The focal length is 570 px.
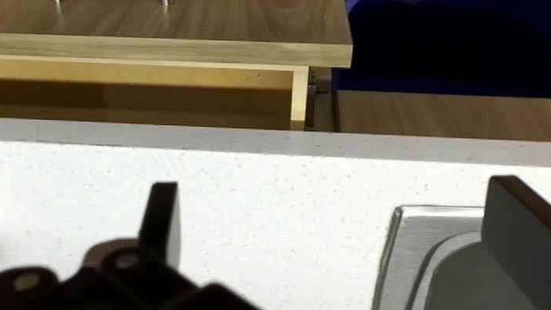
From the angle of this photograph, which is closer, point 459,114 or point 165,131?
point 165,131

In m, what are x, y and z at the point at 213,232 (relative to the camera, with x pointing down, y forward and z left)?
(0.069, 0.505, 0.056)

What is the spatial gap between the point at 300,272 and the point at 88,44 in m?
0.276

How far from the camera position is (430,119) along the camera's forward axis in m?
0.538

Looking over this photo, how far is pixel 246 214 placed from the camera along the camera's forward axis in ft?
1.612

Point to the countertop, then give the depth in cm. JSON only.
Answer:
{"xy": [259, 236], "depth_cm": 50.4}

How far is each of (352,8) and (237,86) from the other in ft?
0.847

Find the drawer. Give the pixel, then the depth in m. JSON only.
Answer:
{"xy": [96, 47], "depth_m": 0.475}

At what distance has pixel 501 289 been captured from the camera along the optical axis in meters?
0.512

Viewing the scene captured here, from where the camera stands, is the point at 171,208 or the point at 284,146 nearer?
the point at 171,208

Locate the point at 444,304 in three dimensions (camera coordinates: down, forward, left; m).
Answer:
(0.133, 0.525, -0.149)

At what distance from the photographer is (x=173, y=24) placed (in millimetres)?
490

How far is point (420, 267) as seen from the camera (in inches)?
19.92

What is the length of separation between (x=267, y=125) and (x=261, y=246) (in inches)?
4.88

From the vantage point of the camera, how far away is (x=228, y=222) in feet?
1.635

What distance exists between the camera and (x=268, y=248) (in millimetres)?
512

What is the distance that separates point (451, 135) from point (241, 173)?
191 millimetres

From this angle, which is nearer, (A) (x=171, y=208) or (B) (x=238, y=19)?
(A) (x=171, y=208)

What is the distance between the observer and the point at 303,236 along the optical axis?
1.646ft
